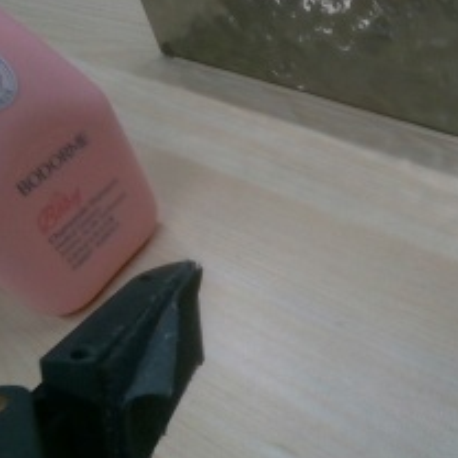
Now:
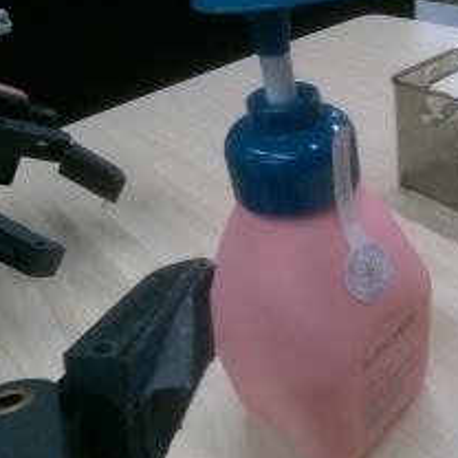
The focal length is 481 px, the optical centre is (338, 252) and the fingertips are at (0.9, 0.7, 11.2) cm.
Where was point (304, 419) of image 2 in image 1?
out of view
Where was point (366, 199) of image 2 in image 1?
out of view
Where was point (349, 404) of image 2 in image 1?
[20, 231]
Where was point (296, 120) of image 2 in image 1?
out of view
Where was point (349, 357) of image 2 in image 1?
out of view
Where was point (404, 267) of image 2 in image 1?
[42, 79]
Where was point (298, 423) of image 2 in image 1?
out of view
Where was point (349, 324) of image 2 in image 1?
out of view
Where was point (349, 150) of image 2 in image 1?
out of view
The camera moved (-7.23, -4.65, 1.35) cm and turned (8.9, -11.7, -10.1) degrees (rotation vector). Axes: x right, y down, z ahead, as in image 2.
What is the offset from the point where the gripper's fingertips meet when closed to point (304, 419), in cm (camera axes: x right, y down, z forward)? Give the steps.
Same point in image 1: out of view, so can't triangulate
Depth by eye ≈ 16.2 cm
Right of the camera = (x − centre x) × depth ÷ focal length = (304 − 338) × 16.2 ÷ 481 = -1.1 cm
Down from the camera = (y − centre y) × depth ÷ focal length = (419 − 252) × 16.2 ÷ 481 = 5.6 cm
Offset = (right, down, depth) − fingertips = (-1.1, 5.6, 16.2) − (0.9, 0.7, 11.2) = (-2.0, 4.9, 5.0) cm
Between the fingers? no
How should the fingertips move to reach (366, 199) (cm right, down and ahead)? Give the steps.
Same point in image 1: out of view, so can't triangulate
Depth by eye ≈ 14.6 cm
Right of the camera = (x − centre x) × depth ÷ focal length = (366 − 338) × 14.6 ÷ 481 = 0.8 cm
Down from the camera = (y − centre y) × depth ÷ focal length = (199 − 252) × 14.6 ÷ 481 = -1.6 cm
Offset = (right, down, depth) − fingertips = (0.8, -1.6, 14.6) − (0.9, 0.7, 11.2) = (-0.1, -2.3, 3.4) cm
Between the fingers? no
